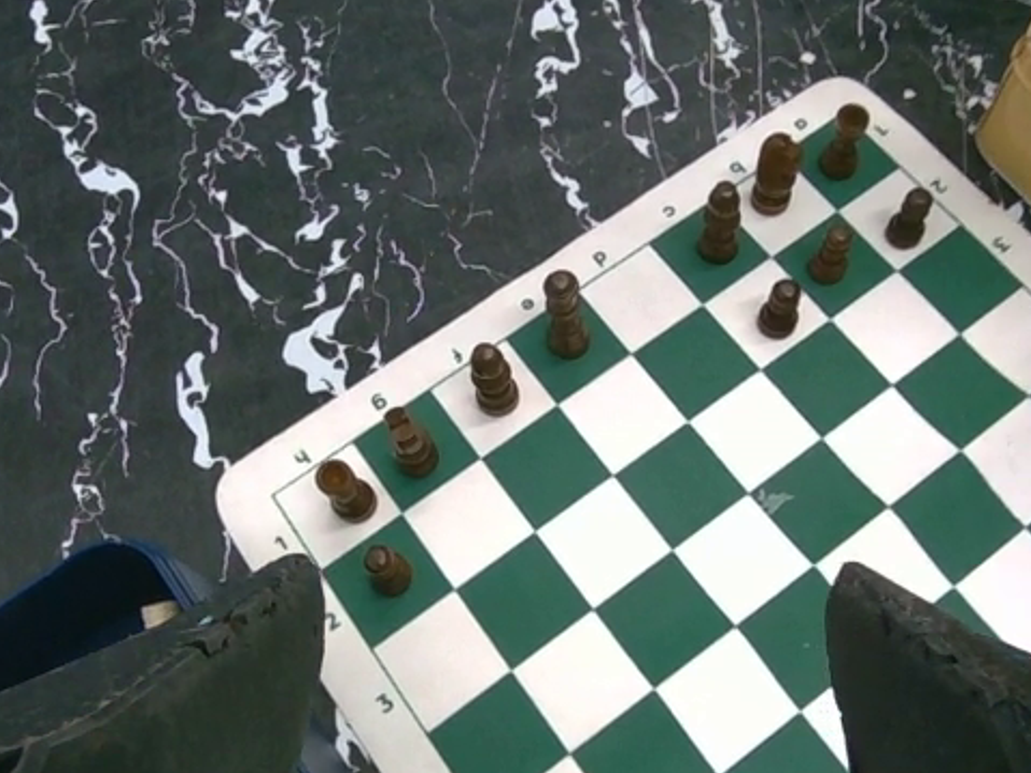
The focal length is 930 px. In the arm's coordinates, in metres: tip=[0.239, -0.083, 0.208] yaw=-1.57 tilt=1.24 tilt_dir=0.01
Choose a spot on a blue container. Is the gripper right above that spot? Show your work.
Blue container: pixel (100, 591)
Spot straight below the gripper: (590, 715)
Error right in the picture ≈ -0.169 m
Error up in the picture ≈ 0.037 m
Picture right, in the arm's axes = (cos(yaw), sin(yaw)) = (cos(-1.57), sin(-1.57)) = (0.001, -1.000)
Picture up, in the arm's axes = (-sin(yaw), cos(yaw)) = (1.000, 0.001)
Move = error right × picture right + error up × picture up = -0.169 × (0.001, -1.000) + 0.037 × (1.000, 0.001) = (0.037, 0.169) m
New position = tip + move = (0.239, -0.083) + (0.037, 0.169) = (0.276, 0.086) m
Distance to move = √(0.037² + 0.169²) = 0.173 m
Lined up (within 0.02 m)? 0.173 ≥ 0.02, so no
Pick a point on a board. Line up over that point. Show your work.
Board: pixel (756, 429)
Spot straight below the gripper: (590, 715)
Error right in the picture ≈ 0.064 m
Error up in the picture ≈ 0.108 m
Picture right, in the arm's axes = (cos(yaw), sin(yaw)) = (cos(-1.57), sin(-1.57)) = (0.001, -1.000)
Picture up, in the arm's axes = (-sin(yaw), cos(yaw)) = (1.000, 0.001)
Move = error right × picture right + error up × picture up = 0.064 × (0.001, -1.000) + 0.108 × (1.000, 0.001) = (0.108, -0.064) m
New position = tip + move = (0.239, -0.083) + (0.108, -0.064) = (0.347, -0.147) m
Distance to move = √(0.108² + (-0.064)²) = 0.126 m
Lined up before moving (within 0.02 m)? 0.126 ≥ 0.02, so no
